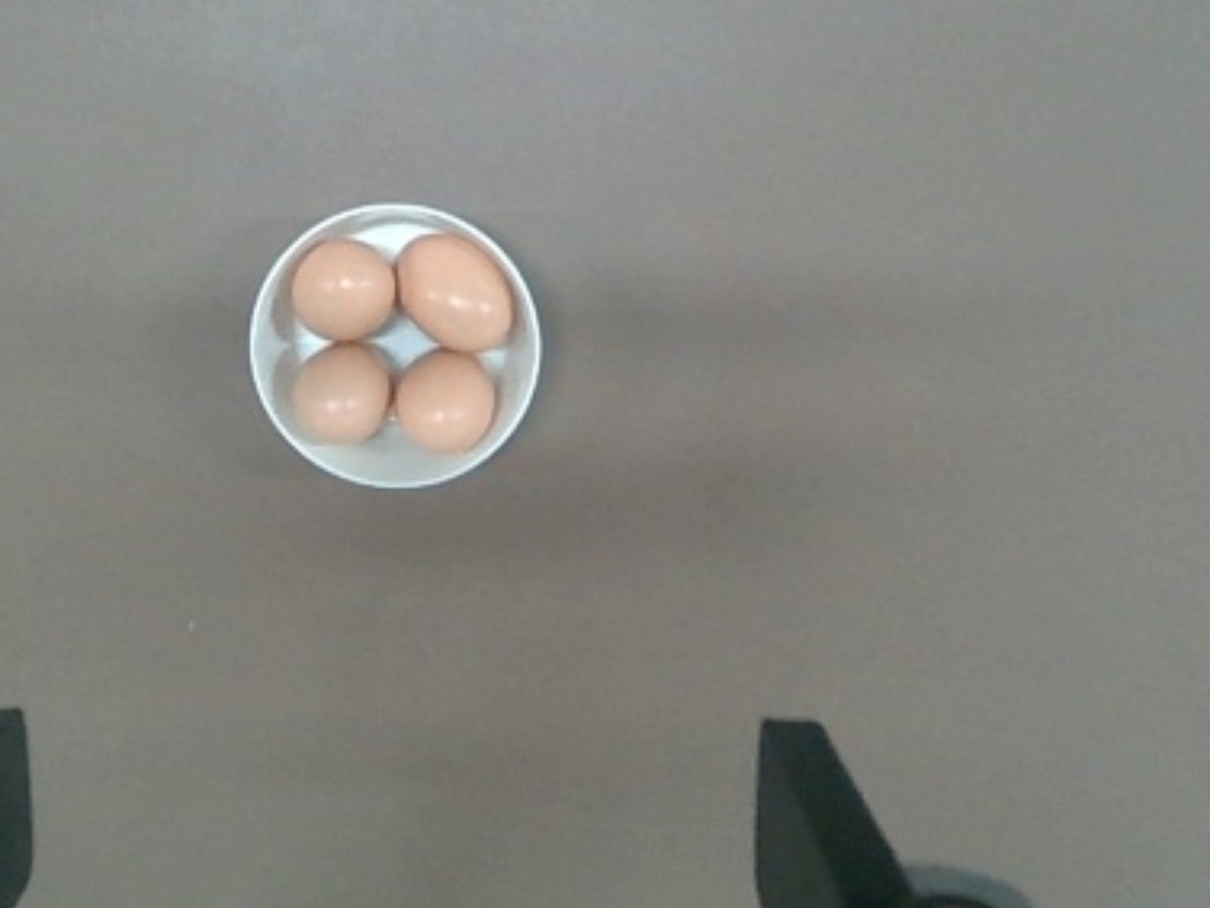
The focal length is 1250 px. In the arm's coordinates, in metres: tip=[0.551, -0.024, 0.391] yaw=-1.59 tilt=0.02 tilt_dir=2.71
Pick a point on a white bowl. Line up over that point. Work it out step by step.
White bowl: pixel (389, 460)
Where the gripper would land: (458, 328)
Error right in the picture ≈ -0.030 m
Error up in the picture ≈ -0.056 m
Picture right, in the arm's axes = (cos(yaw), sin(yaw)) = (cos(-1.59), sin(-1.59)) = (-0.019, -1.000)
Picture up, in the arm's axes = (-sin(yaw), cos(yaw)) = (1.000, -0.019)
Move = error right * picture right + error up * picture up = -0.030 * (-0.019, -1.000) + (-0.056) * (1.000, -0.019) = (-0.055, 0.031) m
Goal = tip + move = (0.551, -0.024) + (-0.055, 0.031) = (0.496, 0.007) m
Distance to move = sqrt((-0.055)^2 + 0.031^2) = 0.063 m
Lined up to begin with (within 0.02 m)? 0.063 >= 0.02, so no
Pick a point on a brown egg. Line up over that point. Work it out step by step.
Brown egg: pixel (454, 290)
Where the gripper would land: (458, 328)
Error right in the picture ≈ -0.002 m
Error up in the picture ≈ 0.016 m
Picture right, in the arm's axes = (cos(yaw), sin(yaw)) = (cos(-1.59), sin(-1.59)) = (-0.019, -1.000)
Picture up, in the arm's axes = (-sin(yaw), cos(yaw)) = (1.000, -0.019)
Move = error right * picture right + error up * picture up = -0.002 * (-0.019, -1.000) + 0.016 * (1.000, -0.019) = (0.016, 0.002) m
Goal = tip + move = (0.551, -0.024) + (0.016, 0.002) = (0.567, -0.022) m
Distance to move = sqrt(0.016^2 + 0.002^2) = 0.016 m
Lined up to begin with (within 0.02 m)? 0.016 < 0.02, so yes
